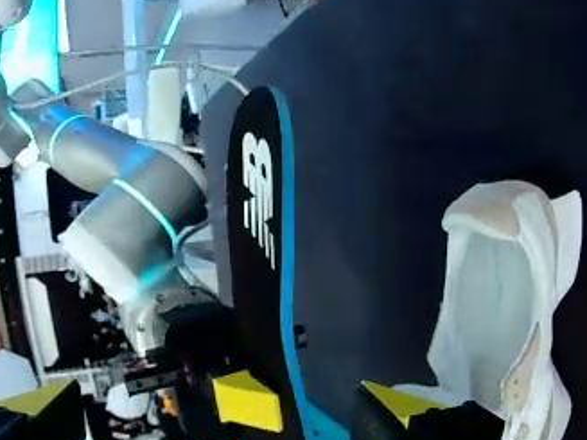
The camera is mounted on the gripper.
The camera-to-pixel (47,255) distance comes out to 538.5 cm.
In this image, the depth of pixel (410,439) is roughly 6.9 cm.
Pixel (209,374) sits 19.3 cm from the camera.
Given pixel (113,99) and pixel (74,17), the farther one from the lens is pixel (113,99).
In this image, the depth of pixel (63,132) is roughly 46.3 cm.
